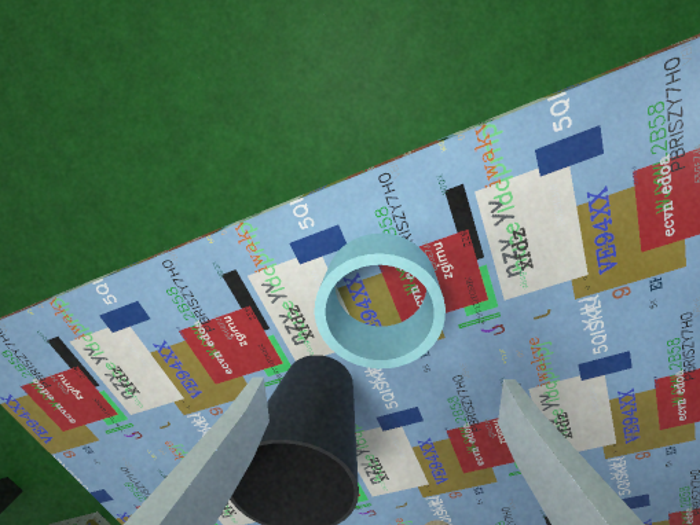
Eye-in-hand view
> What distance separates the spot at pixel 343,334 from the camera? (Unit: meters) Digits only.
0.266
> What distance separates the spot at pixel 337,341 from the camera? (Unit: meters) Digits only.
0.252
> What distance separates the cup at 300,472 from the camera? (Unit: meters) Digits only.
0.279
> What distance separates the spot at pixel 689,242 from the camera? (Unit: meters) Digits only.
0.247
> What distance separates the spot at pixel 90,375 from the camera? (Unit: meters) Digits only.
0.350
